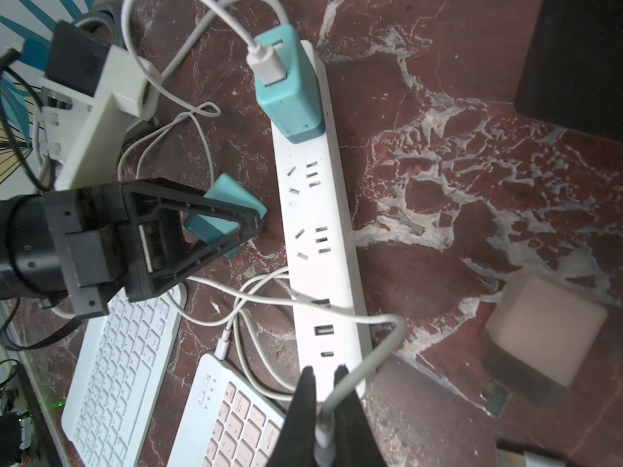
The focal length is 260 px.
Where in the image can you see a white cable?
(326, 437)

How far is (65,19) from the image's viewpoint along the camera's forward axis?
1.527 ft

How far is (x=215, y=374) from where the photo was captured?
0.230 metres

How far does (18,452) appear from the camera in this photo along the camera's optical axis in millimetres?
375

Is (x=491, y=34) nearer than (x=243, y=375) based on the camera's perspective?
Yes

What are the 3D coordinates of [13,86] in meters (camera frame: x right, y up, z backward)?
(-0.496, 0.230, -0.456)

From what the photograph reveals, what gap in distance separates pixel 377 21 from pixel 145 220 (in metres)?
0.201

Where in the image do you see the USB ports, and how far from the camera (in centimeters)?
(324, 330), 15.9 centimeters

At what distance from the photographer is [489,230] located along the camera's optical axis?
14.4cm

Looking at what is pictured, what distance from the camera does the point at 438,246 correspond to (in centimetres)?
15.6

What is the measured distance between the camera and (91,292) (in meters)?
0.146

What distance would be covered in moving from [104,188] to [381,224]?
0.166 metres

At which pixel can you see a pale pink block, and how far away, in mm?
(542, 331), 99 mm

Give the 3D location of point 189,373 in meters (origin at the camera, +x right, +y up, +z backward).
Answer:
(-0.115, -0.124, -0.256)

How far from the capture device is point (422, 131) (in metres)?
0.165

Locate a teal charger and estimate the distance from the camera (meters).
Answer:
(289,101), 0.135 meters

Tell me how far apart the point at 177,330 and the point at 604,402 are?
1.013 feet

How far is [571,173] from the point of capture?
0.127 metres

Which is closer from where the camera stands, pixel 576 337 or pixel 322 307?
pixel 576 337

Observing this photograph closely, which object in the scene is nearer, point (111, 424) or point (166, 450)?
point (166, 450)

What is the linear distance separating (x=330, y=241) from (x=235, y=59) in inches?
8.12
